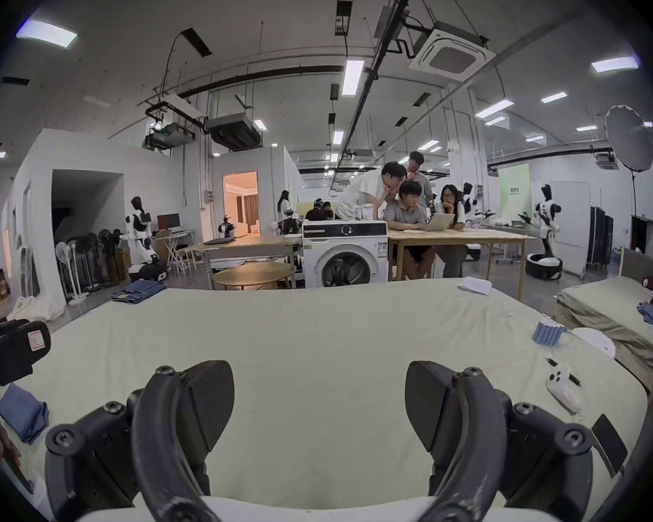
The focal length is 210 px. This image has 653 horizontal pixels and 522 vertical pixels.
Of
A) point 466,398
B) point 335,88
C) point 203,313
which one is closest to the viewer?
point 466,398

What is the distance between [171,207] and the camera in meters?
4.755

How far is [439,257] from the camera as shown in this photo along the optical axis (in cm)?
229.1

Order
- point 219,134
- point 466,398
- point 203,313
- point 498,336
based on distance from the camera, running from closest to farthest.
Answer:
1. point 466,398
2. point 498,336
3. point 203,313
4. point 219,134

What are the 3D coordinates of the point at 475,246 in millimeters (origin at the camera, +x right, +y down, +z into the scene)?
(2947, -308, 3582)

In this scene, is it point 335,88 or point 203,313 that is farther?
point 335,88

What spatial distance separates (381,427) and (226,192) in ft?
23.656

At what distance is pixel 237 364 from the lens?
438mm

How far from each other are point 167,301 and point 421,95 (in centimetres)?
868.0

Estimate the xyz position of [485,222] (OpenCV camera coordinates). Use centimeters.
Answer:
(326.4, -81.4, 358.6)

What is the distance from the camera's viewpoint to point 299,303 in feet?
2.683

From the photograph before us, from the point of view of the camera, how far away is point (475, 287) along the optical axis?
83.2 cm

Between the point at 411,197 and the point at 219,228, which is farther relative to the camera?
the point at 219,228

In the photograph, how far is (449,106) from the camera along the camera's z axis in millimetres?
4849

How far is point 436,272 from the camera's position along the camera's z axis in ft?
7.685

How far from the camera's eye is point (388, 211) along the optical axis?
2191mm

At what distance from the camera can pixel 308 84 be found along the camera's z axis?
5187 mm

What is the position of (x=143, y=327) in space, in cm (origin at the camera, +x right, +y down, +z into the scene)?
(-65.1, 23.2, 55.1)

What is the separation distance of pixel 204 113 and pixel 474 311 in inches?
268.08

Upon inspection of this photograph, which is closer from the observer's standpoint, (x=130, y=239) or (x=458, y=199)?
(x=458, y=199)

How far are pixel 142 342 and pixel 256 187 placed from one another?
6.382 m

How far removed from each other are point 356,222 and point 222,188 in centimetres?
592.0

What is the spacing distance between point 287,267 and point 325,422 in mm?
1735
